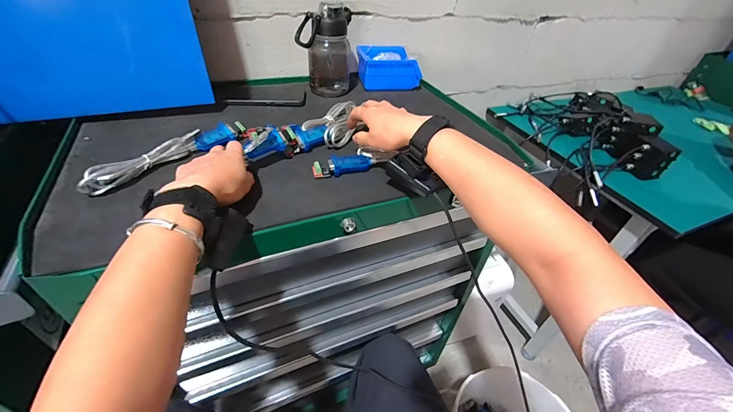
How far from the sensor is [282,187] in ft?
1.463

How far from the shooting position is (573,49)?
1.093m

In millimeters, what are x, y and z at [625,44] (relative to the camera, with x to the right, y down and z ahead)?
(939, -585, 1163)

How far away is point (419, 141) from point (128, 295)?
0.314 meters

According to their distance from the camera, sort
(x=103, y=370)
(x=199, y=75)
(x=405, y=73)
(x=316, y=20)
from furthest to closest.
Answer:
(x=405, y=73), (x=316, y=20), (x=199, y=75), (x=103, y=370)

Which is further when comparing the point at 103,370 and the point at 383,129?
the point at 383,129

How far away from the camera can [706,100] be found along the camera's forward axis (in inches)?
50.74

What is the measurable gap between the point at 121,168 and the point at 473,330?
122.3 centimetres

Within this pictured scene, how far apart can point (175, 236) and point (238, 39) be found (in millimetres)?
555

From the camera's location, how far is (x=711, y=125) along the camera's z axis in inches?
42.29

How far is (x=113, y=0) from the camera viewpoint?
0.470 metres

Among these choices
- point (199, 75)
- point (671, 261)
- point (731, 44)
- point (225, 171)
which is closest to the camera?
point (225, 171)

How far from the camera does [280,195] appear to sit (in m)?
0.436

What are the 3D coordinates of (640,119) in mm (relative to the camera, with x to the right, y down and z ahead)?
(719, -228, 841)

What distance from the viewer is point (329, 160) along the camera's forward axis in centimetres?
48.4

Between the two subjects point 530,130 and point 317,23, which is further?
point 530,130

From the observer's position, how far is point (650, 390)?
0.203 meters

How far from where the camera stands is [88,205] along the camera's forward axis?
15.46 inches

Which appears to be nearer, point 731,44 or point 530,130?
point 530,130

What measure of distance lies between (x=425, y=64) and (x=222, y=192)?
28.79 inches

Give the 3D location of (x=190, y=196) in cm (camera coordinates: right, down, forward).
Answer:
(-16.3, -0.9, 29.7)

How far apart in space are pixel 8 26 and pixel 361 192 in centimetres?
54.8

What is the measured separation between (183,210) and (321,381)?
0.631 m
